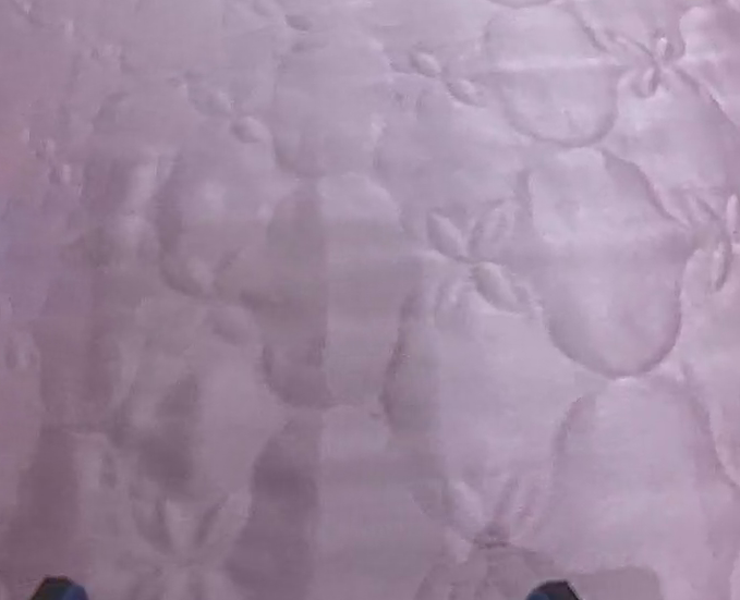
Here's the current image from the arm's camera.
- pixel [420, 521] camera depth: 6.0 inches
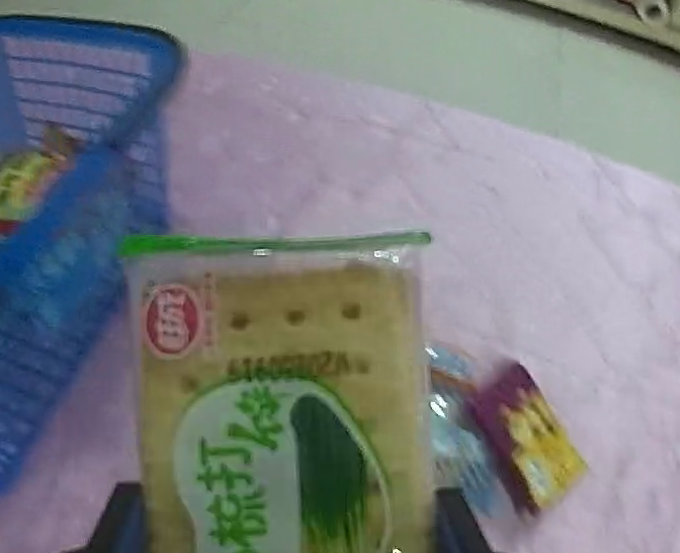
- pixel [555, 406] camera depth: 13.5 inches
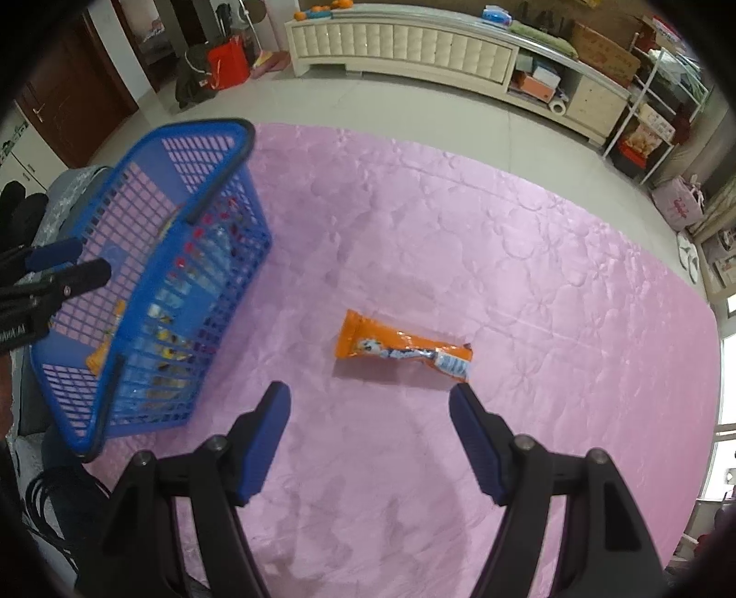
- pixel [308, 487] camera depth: 7.6 inches
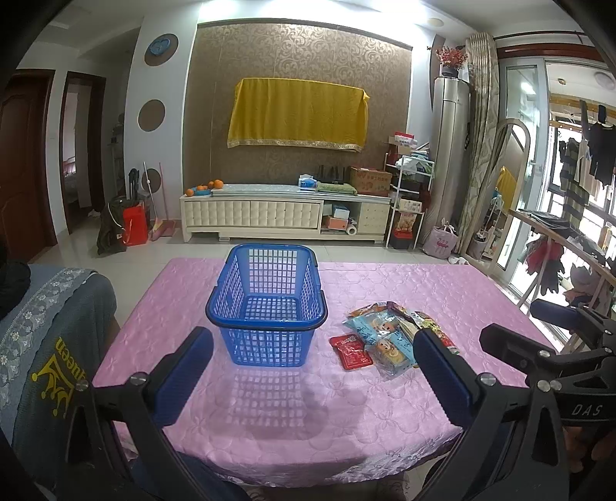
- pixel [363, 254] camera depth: 73.3 inches
